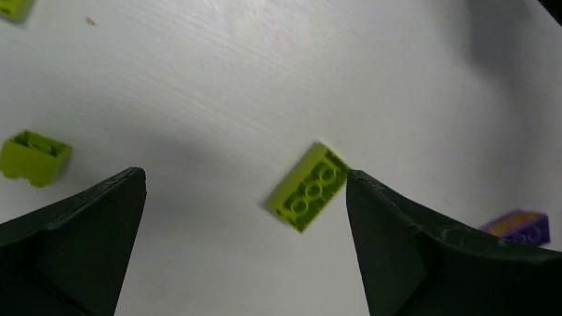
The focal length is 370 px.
Q: How far from the tips of my gripper is the purple lego?
A: Approx. 32.0 centimeters.
